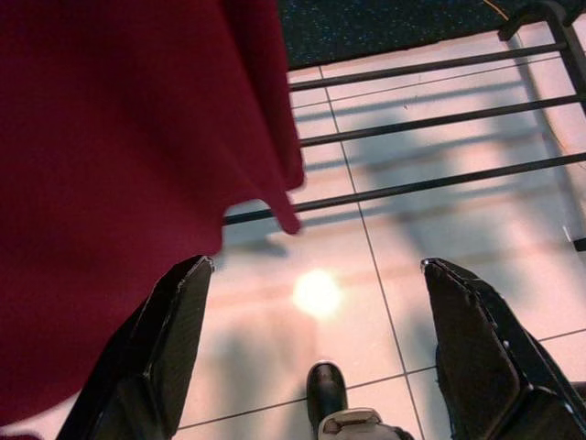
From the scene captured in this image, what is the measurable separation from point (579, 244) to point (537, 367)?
0.812 metres

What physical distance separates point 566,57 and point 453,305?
894 mm

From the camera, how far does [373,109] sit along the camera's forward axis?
791 mm

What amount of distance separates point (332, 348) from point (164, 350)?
60.8 cm

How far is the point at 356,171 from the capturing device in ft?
2.428

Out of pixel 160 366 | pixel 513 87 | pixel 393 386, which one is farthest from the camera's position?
pixel 513 87

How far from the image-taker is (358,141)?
2.502 ft

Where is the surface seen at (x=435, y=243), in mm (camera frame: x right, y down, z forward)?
(272, 50, 707)

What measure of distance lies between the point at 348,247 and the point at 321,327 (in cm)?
15.8

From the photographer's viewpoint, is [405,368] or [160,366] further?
[405,368]

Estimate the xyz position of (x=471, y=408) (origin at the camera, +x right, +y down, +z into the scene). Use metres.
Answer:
(0.038, 0.041, 0.077)

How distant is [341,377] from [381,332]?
4.13 inches

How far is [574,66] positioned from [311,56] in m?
0.525

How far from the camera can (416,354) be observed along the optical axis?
2.128 ft

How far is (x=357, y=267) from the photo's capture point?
69.1 cm

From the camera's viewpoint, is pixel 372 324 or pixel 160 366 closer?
pixel 160 366

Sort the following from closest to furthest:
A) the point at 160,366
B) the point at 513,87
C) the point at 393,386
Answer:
the point at 160,366 → the point at 393,386 → the point at 513,87

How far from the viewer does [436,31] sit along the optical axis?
778 mm

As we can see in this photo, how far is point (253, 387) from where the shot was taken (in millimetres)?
632

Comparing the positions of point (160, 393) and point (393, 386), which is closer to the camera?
point (160, 393)

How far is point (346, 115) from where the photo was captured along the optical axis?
789 mm

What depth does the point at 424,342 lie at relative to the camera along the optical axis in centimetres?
65.6

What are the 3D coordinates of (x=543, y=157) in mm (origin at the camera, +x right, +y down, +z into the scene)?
(515, -124, 754)
